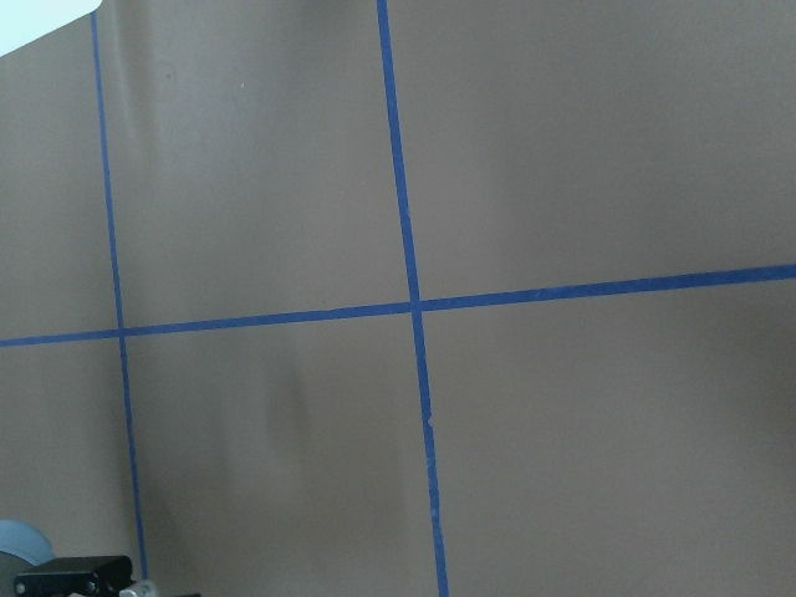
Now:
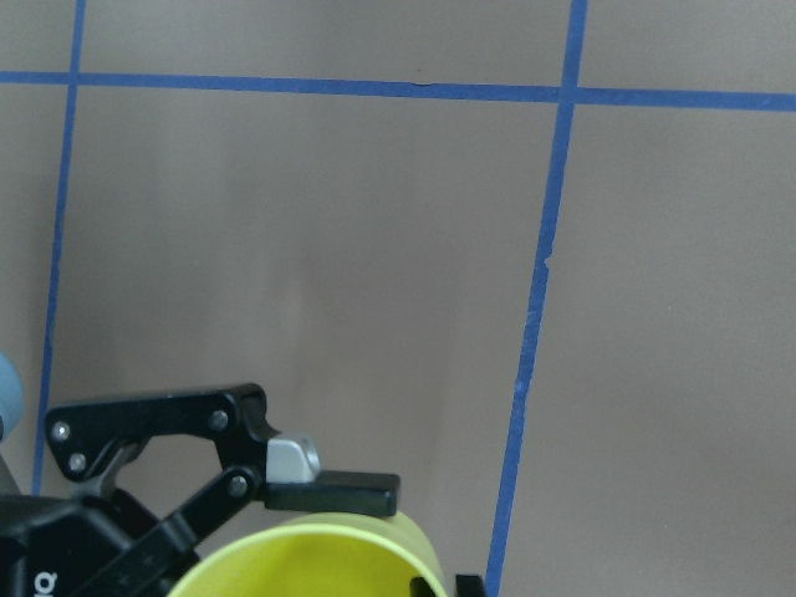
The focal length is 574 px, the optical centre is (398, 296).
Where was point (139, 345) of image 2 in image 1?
[194, 511]
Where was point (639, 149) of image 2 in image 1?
[468, 337]
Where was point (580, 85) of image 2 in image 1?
[421, 299]
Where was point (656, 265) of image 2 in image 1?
[497, 416]
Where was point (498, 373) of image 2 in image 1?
[417, 505]
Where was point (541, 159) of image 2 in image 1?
[410, 352]
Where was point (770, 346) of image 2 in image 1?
[583, 465]
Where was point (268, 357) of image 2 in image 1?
[273, 510]
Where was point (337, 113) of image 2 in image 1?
[281, 336]
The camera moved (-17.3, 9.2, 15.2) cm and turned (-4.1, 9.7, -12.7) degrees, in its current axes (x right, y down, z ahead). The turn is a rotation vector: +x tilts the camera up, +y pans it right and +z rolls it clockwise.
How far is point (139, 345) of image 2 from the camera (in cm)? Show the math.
In image 1: (194, 511)
Lens distortion: small
Corrected for the turn = (194, 511) rotated by (4.1, -9.7, 12.7) degrees = (41, 418)
Disparity in x = 41 - 139 = -98 px
Pixels from centre = 41 - 398 = -357 px
Depth = (focal length · move right - pixels from centre · move ahead) / disparity = (574 · (-17.3) - (-357) · 15.2) / (-98) = (-9930.2 - (-5426.4)) / (-98) = -4503.8 / (-98) = 46.0 cm
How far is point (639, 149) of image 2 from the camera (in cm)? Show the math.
In image 1: (468, 337)
Lens distortion: small
Corrected for the turn = (468, 337) rotated by (4.1, -9.7, 12.7) degrees = (365, 300)
Disparity in x = 365 - 639 = -274 px
Pixels from centre = 365 - 398 = -33 px
Depth = (focal length · move right - pixels from centre · move ahead) / disparity = (574 · (-17.3) - (-33) · 15.2) / (-274) = (-9930.2 - (-501.6)) / (-274) = -9428.6 / (-274) = 34.4 cm
